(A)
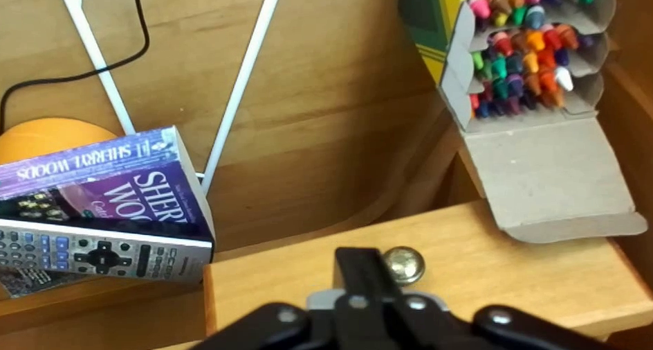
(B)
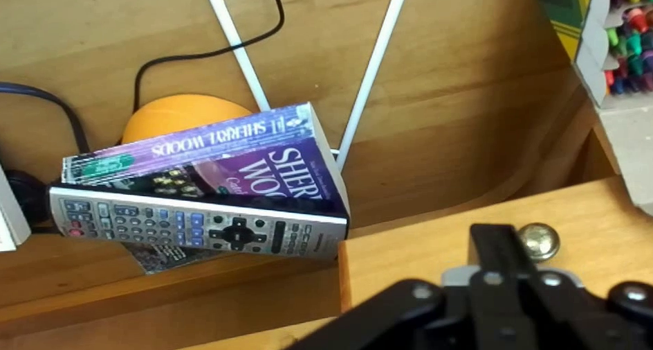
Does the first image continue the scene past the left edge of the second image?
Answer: no
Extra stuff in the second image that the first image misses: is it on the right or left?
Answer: left
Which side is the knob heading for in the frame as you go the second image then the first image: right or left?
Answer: left
